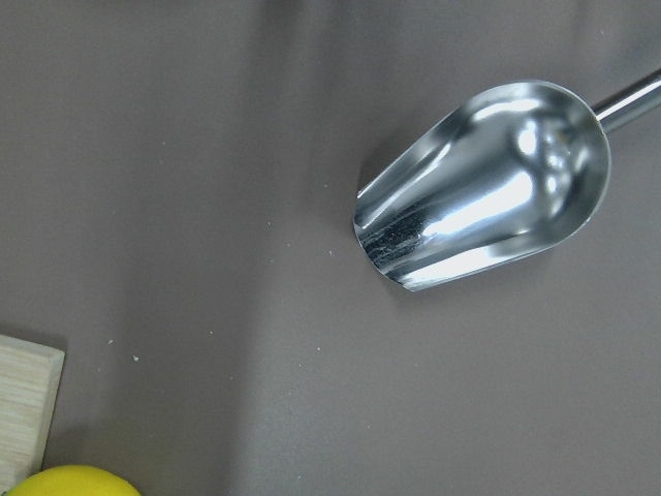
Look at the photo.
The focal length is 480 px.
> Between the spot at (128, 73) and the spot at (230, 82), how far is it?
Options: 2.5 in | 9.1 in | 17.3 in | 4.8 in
2.5 in
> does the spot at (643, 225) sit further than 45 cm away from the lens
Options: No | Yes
No
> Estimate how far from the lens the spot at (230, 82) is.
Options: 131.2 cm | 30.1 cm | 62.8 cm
30.1 cm
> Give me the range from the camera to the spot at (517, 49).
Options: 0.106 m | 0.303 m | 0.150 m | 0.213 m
0.303 m
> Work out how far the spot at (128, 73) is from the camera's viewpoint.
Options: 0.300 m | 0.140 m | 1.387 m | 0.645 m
0.300 m
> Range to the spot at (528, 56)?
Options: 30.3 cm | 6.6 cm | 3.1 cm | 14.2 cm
30.3 cm
